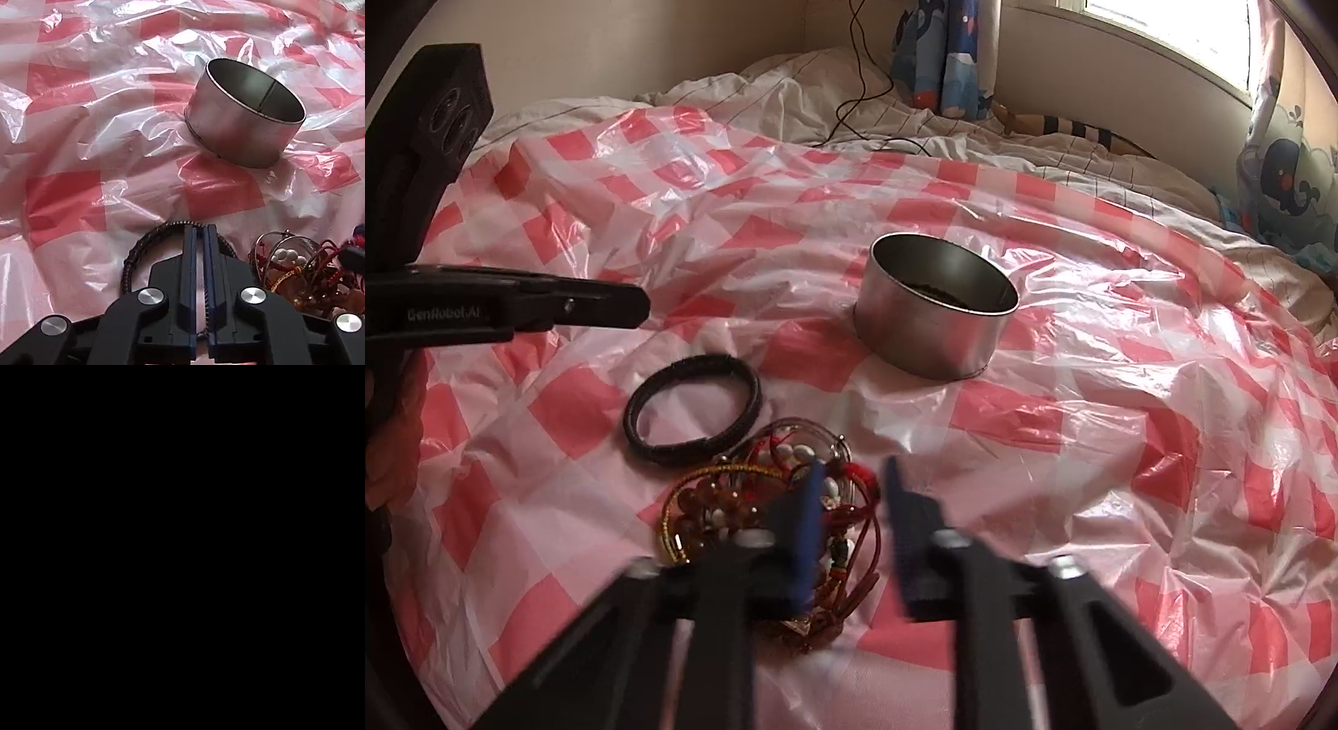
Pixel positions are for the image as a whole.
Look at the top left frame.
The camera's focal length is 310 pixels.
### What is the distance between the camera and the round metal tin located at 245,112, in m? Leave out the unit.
0.226

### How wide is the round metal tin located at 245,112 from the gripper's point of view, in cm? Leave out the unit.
9.1

